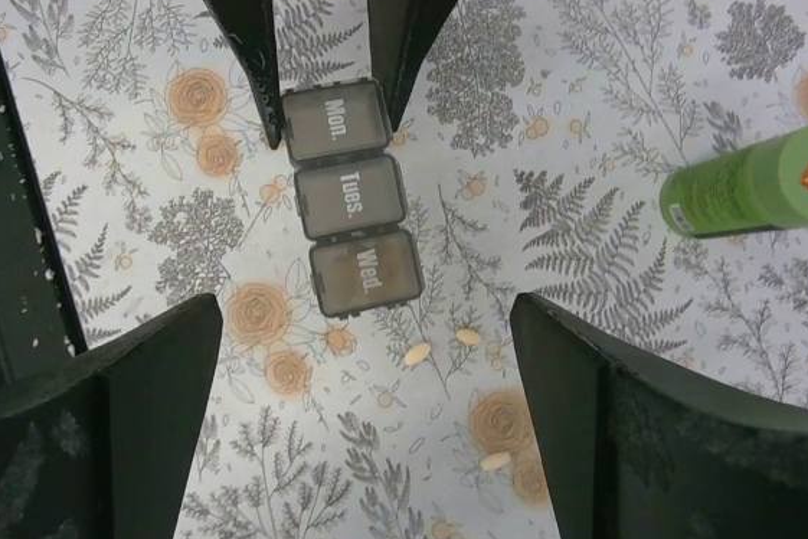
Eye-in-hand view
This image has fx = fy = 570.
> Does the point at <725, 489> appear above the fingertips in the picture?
No.
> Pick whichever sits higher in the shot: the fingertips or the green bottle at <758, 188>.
In the shot, the green bottle at <758, 188> appears higher than the fingertips.
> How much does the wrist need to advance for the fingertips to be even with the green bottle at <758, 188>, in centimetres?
The green bottle at <758, 188> is 12.0 cm ahead.
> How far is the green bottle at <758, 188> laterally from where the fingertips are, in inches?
Looks like 7.9 in to the right.
